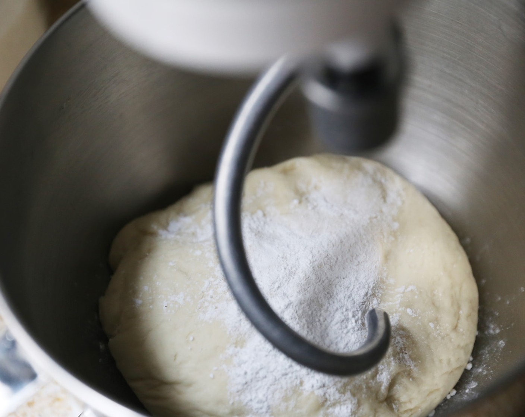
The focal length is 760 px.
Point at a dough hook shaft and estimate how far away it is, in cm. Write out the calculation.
Location: (235, 246)
Edge pixels: (245, 99), (316, 369)
Size in pixels = √((316 − 245)² + (369 − 99)²) = 279 px
True size ≈ 10.5 cm
Depth = focal length × true size / size in pixels = 760 × 10.5 / 279 = 28.6 cm
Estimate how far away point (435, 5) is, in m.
0.360
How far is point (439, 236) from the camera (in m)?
0.382
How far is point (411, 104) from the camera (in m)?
0.407
